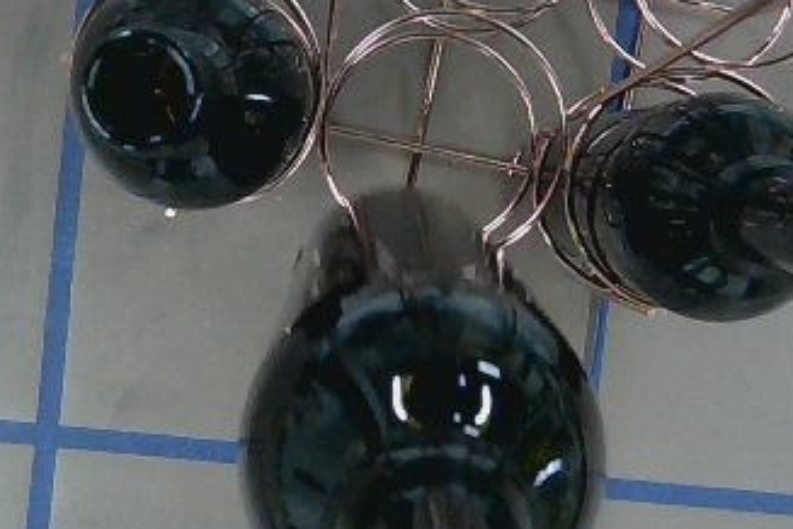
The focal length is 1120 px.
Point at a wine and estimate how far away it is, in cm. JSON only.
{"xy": [711, 202], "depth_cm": 32.0}
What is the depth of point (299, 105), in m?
0.337
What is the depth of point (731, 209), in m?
0.309
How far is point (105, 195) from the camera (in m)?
0.490
